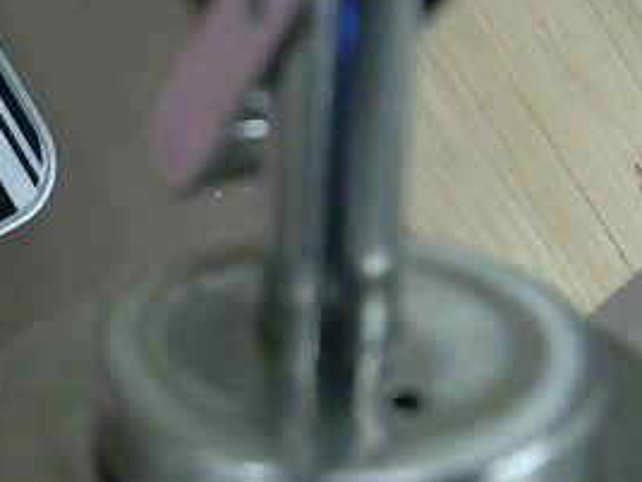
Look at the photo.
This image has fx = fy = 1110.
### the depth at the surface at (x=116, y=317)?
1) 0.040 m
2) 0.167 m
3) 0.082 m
2)

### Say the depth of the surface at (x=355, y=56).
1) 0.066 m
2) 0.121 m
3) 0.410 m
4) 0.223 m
2)

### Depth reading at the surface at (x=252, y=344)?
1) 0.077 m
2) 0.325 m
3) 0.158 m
3)

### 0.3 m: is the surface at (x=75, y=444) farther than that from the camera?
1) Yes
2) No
2)

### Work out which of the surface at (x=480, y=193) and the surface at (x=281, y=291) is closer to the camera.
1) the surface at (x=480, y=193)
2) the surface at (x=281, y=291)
2)

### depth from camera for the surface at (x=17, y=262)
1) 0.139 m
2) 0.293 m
2)

